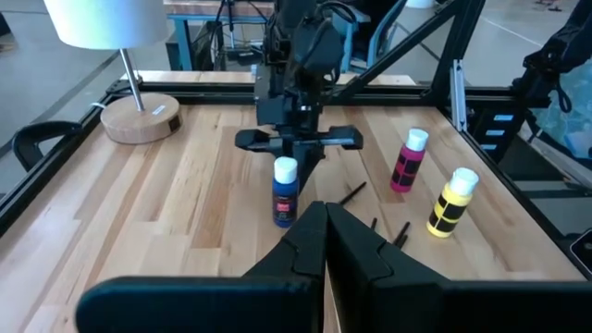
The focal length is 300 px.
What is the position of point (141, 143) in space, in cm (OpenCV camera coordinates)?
(-28.2, -4.5, 53.7)

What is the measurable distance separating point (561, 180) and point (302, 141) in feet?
7.025

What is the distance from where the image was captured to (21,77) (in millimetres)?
2701

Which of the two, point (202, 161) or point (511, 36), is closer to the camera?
point (202, 161)

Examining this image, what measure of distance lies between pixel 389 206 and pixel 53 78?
340.6 centimetres

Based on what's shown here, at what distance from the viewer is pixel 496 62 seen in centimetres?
294.3

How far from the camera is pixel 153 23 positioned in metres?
0.456

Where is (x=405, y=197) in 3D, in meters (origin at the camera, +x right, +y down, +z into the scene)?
(0.165, 0.044, 0.459)

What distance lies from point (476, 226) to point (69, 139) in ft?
2.180

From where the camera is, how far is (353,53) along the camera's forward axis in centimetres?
221.4

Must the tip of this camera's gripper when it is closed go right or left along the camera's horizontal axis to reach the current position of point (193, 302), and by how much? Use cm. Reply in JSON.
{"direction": "left", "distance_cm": 2.2}

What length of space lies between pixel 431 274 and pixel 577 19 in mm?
804

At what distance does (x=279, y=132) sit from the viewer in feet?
1.338

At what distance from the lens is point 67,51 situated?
3.209m

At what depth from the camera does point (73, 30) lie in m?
0.415

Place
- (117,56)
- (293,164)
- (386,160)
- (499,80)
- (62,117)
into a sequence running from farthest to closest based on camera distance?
1. (117,56)
2. (499,80)
3. (62,117)
4. (386,160)
5. (293,164)

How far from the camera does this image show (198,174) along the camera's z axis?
0.479 metres

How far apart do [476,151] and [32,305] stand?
688 millimetres

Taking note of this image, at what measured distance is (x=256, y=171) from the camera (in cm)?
49.2

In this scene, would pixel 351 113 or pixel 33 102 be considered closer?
pixel 351 113

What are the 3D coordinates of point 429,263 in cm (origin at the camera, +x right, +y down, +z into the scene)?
(16.3, 11.7, 36.9)

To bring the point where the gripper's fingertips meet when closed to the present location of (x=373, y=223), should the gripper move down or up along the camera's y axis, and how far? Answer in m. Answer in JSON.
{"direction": "down", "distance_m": 0.056}

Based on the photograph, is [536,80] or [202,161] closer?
[202,161]

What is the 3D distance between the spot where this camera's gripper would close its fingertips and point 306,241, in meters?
0.036

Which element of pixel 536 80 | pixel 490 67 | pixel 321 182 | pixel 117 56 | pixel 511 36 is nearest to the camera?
pixel 321 182

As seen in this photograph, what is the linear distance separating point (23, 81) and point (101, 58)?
71.7 centimetres

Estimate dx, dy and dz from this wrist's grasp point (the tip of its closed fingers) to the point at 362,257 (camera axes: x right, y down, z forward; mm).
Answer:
(4, 1, -43)
